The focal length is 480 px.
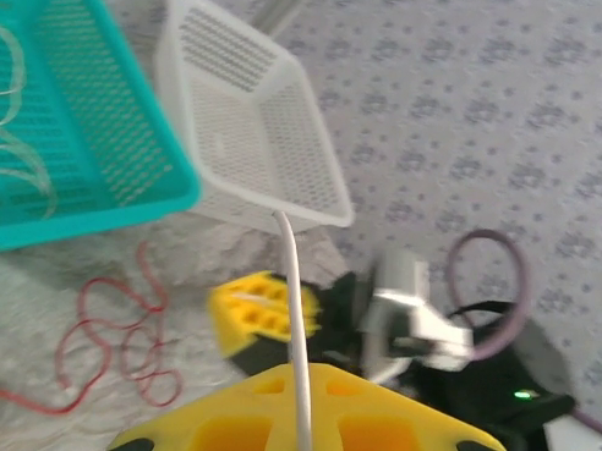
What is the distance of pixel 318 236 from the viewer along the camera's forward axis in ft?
2.53

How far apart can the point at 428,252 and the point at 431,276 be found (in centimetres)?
4.0

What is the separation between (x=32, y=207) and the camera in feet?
1.46

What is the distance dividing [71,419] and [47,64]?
384 millimetres

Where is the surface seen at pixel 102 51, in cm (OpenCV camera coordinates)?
(-21.1, -18.4, 50.0)

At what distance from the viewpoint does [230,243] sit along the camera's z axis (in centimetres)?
61.7

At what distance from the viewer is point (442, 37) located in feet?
2.36

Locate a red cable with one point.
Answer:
(110, 348)

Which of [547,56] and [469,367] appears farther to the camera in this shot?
[547,56]

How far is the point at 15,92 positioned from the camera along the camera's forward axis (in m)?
0.49

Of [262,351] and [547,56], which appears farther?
[547,56]

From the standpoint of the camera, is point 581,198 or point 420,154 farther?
point 420,154

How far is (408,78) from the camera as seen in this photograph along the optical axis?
2.484 feet

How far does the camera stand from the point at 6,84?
491mm

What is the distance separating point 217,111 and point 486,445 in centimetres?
72.3

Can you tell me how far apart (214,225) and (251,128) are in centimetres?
23.5

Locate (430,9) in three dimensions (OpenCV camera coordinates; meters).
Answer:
(0.197, -0.331, 0.722)

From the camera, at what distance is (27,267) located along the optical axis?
417mm
